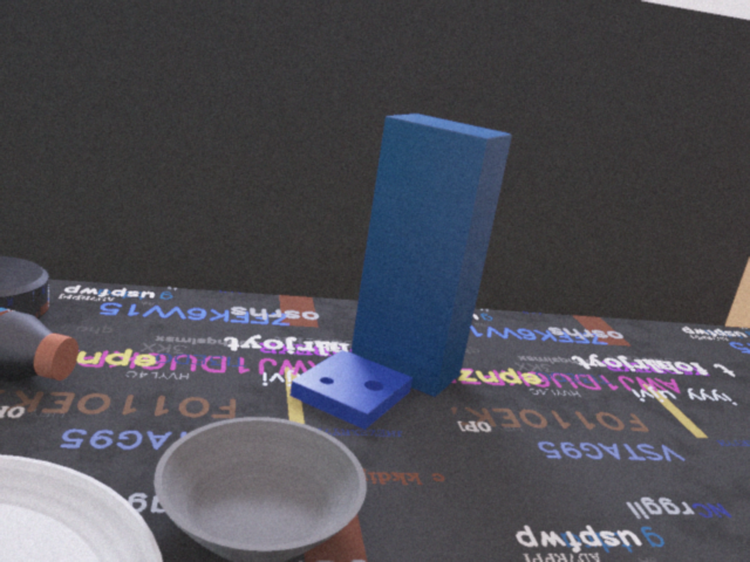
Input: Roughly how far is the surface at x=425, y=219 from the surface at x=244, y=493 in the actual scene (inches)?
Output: 9
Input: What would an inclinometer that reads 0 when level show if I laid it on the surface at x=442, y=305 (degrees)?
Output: 90
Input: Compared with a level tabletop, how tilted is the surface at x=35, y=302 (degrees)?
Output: 90
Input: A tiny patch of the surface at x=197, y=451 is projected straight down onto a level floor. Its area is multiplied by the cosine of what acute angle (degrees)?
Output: 55
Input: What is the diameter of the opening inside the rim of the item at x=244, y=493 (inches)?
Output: 4
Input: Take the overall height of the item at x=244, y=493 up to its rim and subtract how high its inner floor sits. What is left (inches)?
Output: 1
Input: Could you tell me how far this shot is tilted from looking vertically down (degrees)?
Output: 70
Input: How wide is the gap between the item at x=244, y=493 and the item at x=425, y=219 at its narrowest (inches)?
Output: 6
